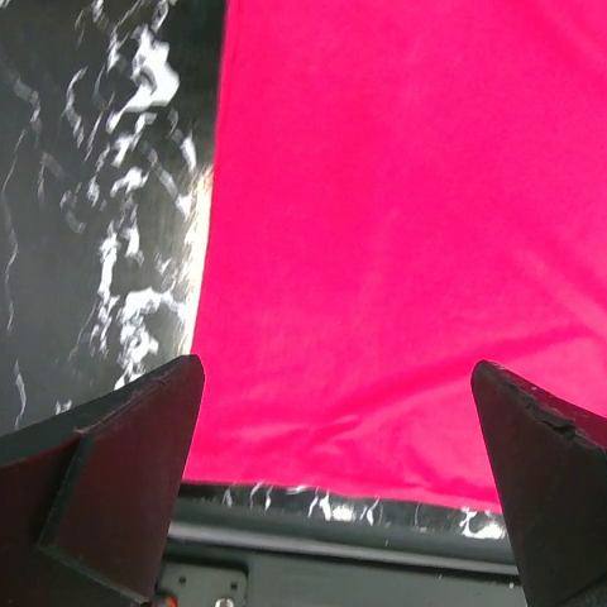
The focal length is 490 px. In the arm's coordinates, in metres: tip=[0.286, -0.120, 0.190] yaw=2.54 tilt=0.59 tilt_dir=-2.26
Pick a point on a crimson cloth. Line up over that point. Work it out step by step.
Crimson cloth: pixel (462, 182)
Spot straight below the gripper: (325, 262)
Gap right in the image ≈ 0.086 m
Gap up in the image ≈ 0.052 m
Image right, in the arm's axes = (cos(yaw), sin(yaw)) = (cos(2.54), sin(2.54)) = (-0.824, 0.566)
Image up, in the arm's axes = (-sin(yaw), cos(yaw)) = (-0.566, -0.824)
Move = gap right · image right + gap up · image up = 0.086 · (-0.824, 0.566) + 0.052 · (-0.566, -0.824) = (-0.100, 0.006) m
Goal = tip + move = (0.286, -0.120) + (-0.100, 0.006) = (0.186, -0.114) m
Distance to move = √((-0.100)² + 0.006²) = 0.100 m
Lined up before the move (within 0.02 m)? 0.100 ≥ 0.02, so no
